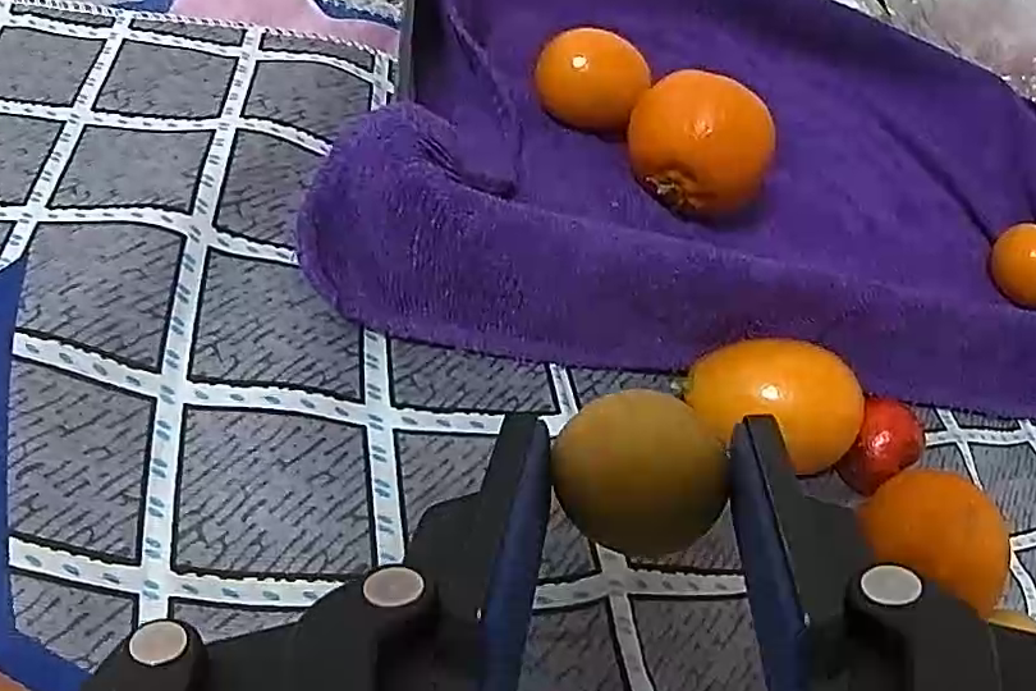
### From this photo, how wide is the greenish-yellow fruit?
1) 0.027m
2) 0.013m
1

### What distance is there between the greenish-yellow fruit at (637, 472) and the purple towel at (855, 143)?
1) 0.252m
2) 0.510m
1

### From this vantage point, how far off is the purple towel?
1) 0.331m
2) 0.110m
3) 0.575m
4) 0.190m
1

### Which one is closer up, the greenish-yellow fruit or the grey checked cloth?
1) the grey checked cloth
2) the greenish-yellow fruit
2

